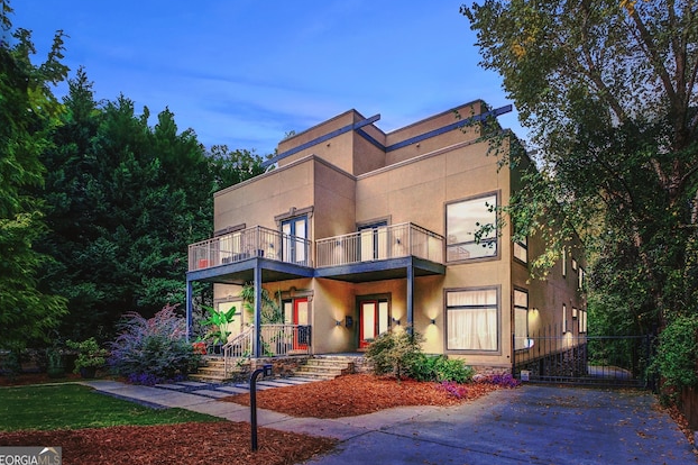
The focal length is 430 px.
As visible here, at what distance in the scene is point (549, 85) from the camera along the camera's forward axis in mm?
9218

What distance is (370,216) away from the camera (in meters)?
15.9

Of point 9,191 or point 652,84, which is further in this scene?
point 652,84

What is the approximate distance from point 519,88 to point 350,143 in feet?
29.2

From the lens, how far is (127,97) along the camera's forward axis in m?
22.0

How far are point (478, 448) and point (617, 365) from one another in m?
23.4

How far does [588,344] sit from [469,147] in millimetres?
19669

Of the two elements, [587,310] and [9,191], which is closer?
[9,191]

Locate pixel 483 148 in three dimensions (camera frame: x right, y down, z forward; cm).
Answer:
(419, -262, 1338)

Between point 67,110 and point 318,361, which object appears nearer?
point 67,110

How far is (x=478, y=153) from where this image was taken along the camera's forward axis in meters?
13.4

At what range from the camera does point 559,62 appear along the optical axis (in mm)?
8834

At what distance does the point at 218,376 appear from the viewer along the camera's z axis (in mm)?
12105

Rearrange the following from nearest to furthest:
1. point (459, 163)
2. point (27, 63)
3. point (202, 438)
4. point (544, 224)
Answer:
point (27, 63), point (202, 438), point (544, 224), point (459, 163)

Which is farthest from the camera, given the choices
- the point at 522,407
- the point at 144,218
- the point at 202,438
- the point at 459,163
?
the point at 144,218

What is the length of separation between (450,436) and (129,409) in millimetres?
6186

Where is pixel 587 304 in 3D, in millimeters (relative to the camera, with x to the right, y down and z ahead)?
(14064, 4266, 25260)

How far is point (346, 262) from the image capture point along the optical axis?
14948 millimetres

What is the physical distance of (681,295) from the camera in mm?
8761

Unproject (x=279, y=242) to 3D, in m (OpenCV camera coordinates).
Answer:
(-2.52, 0.35, 15.62)

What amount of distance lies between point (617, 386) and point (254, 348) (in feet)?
32.9

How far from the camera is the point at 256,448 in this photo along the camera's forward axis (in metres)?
5.21

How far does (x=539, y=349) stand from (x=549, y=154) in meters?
7.83
